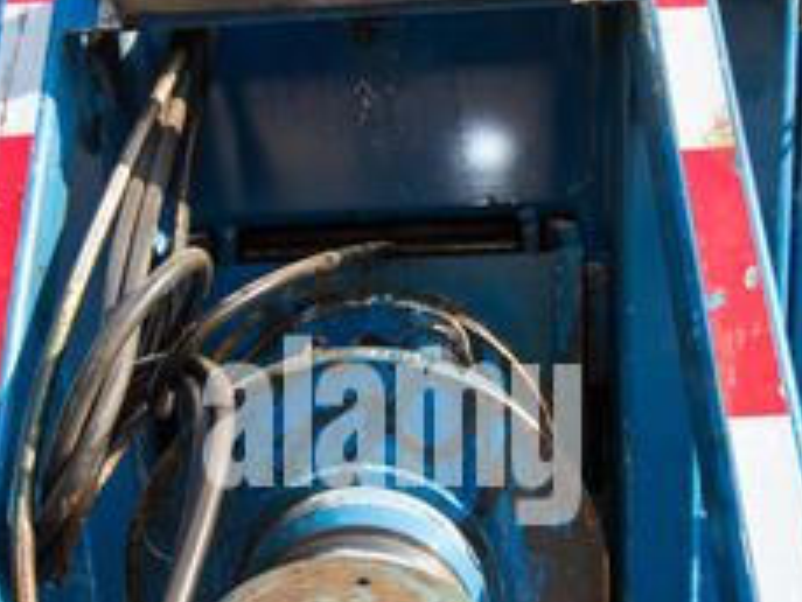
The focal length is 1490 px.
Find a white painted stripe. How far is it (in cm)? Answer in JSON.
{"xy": [779, 523], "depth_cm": 99.7}
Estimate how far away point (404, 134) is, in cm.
147.8
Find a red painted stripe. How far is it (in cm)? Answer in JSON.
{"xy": [733, 285], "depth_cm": 106.5}
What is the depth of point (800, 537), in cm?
99.3
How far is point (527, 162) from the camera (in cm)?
149.4
